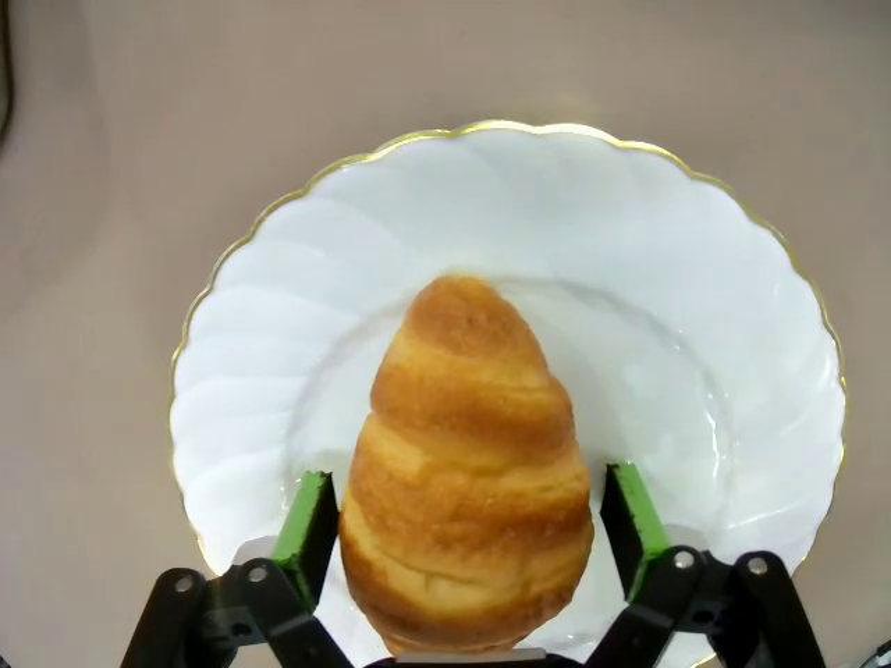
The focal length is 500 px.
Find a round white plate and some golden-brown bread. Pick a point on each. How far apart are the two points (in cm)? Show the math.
Round white plate: at (685, 334), depth ≈ 12.3 cm
Golden-brown bread: at (468, 529), depth ≈ 10.8 cm
Difference across the image ≈ 7.3 cm
Depth difference = 12.3 - 10.8 = 1.5 cm
Total distance = √(difference across the image² + depth difference²) = √(7.3² + 1.5²) = 7.5 cm
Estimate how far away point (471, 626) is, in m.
0.110
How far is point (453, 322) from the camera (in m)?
0.111
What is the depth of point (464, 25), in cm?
11.4
